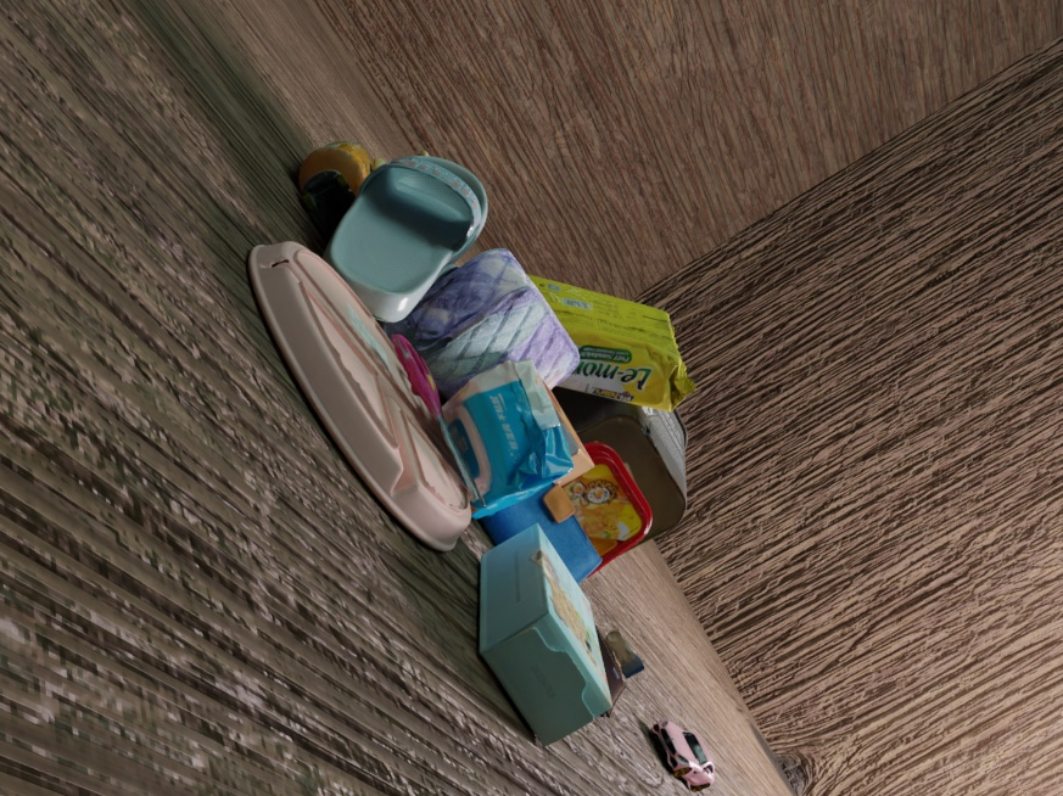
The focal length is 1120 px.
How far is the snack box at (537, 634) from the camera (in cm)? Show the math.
Opposite edges: (486, 552), (595, 719)
Real span ≈ 13.0 cm
Span in the image = √((595 - 486)² + (719 - 552)²) = 199 px
Distance = focal length · real span / span in the image = 1120 · 13.0 / 199 = 73.2 cm
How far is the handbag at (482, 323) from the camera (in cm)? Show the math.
Opposite edges: (462, 264), (553, 387)
Real span ≈ 14.1 cm
Span in the image = √((553 - 462)² + (387 - 264)²) = 153 px
Distance = focal length · real span / span in the image = 1120 · 14.1 / 153 = 103.2 cm
